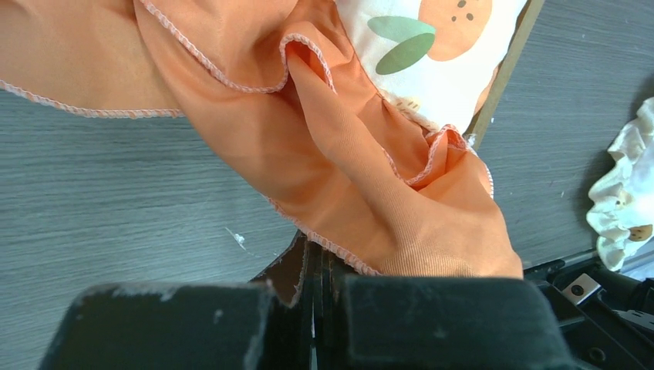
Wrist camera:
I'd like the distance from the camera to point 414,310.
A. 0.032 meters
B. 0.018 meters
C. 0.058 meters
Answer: A
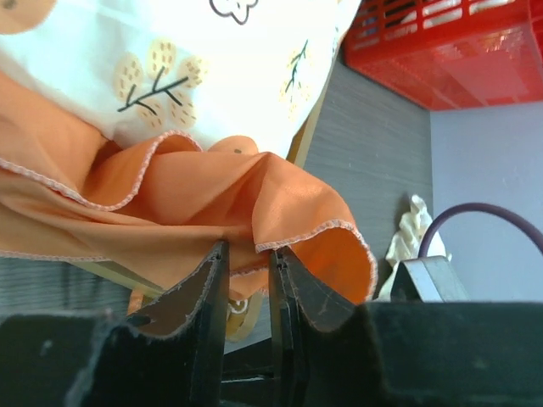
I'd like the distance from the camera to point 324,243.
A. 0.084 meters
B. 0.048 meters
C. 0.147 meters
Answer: C
